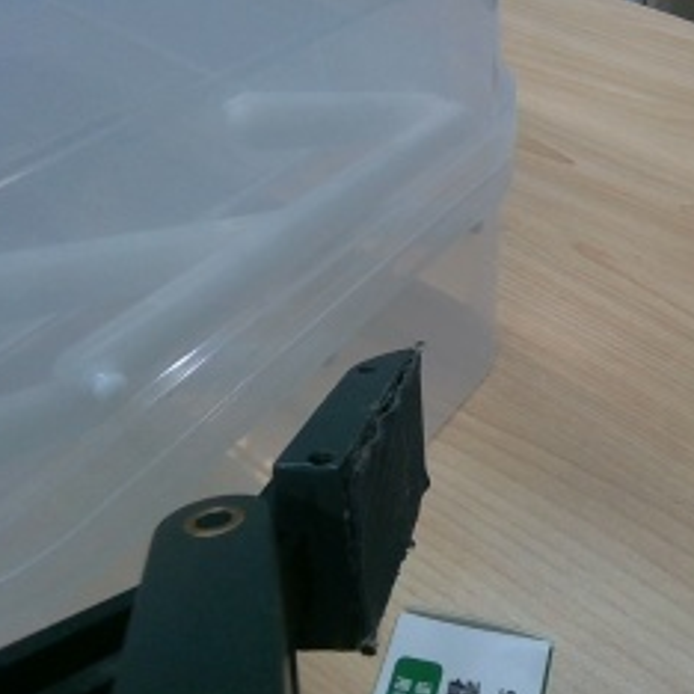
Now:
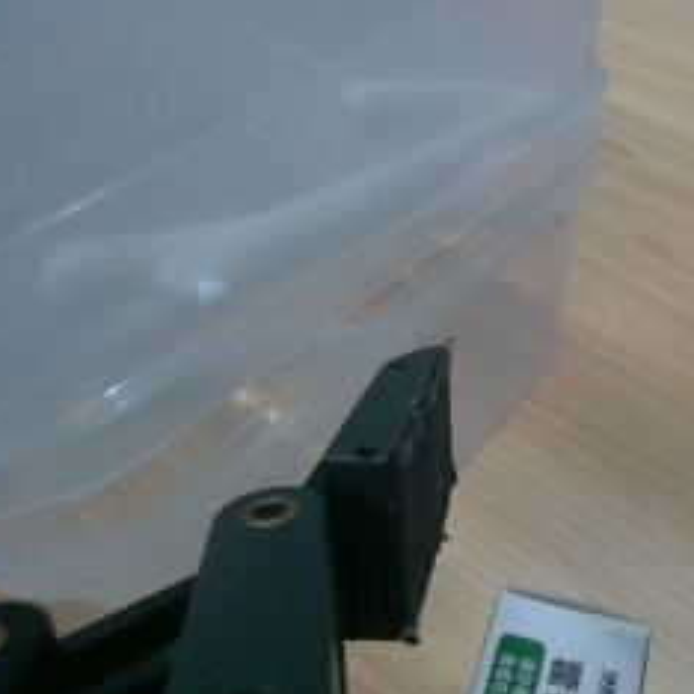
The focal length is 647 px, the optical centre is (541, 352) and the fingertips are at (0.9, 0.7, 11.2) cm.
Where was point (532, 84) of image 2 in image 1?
[440, 96]
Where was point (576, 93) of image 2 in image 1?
[486, 107]
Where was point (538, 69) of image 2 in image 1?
[443, 79]
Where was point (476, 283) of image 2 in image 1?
[395, 285]
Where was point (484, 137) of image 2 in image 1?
[394, 153]
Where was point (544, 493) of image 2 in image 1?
[479, 505]
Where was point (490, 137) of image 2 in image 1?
[400, 153]
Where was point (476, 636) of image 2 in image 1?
[379, 659]
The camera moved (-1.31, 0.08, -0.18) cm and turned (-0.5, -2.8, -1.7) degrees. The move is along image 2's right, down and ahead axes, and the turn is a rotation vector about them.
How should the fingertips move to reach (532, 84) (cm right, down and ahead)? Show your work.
In image 1: (440, 96)
Lens distortion: small
Corrected for the turn = (440, 96) rotated by (0.5, 2.8, 1.7) degrees = (480, 89)
Parallax in x = 480 − 532 = -52 px
Pixels from centre = 480 − 541 = -61 px
Depth = (focal length × move right − pixels from centre × move ahead) ÷ parallax = (647 × (-1.31) − (-61) × (-0.18)) ÷ (-52) = (-847.57 − 10.98) ÷ (-52) = -858.55 ÷ (-52) = 16.5 cm
Right of the camera = (x − centre x) × depth ÷ focal length = (532 − 541) × 16.5 ÷ 647 = -0.2 cm
Down from the camera = (y − centre y) × depth ÷ focal length = (84 − 352) × 16.5 ÷ 647 = -6.8 cm
From the fingertips = (right, down, depth) − fingertips = (-0.2, -6.8, 16.5) − (0.9, 0.7, 11.2) = (-1.1, -7.5, 5.3) cm
Would closing now pinch that exact spot? no
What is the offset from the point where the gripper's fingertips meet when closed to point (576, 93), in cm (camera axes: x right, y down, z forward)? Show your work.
In image 1: (486, 107)
Lens distortion: small
Corrected for the turn = (486, 107) rotated by (0.5, 2.8, 1.7) degrees = (525, 100)
Parallax in x = 525 − 576 = -51 px
Pixels from centre = 525 − 541 = -16 px
Depth = (focal length × move right − pixels from centre × move ahead) ÷ parallax = (647 × (-1.31) − (-16) × (-0.18)) ÷ (-51) = (-847.57 − 2.88) ÷ (-51) = -850.45 ÷ (-51) = 16.7 cm
Right of the camera = (x − centre x) × depth ÷ focal length = (576 − 541) × 16.7 ÷ 647 = 0.9 cm
Down from the camera = (y − centre y) × depth ÷ focal length = (93 − 352) × 16.7 ÷ 647 = -6.7 cm
From the fingertips = (right, down, depth) − fingertips = (0.9, -6.7, 16.7) − (0.9, 0.7, 11.2) = (0.0, -7.4, 5.5) cm
Would closing now pinch that exact spot? no
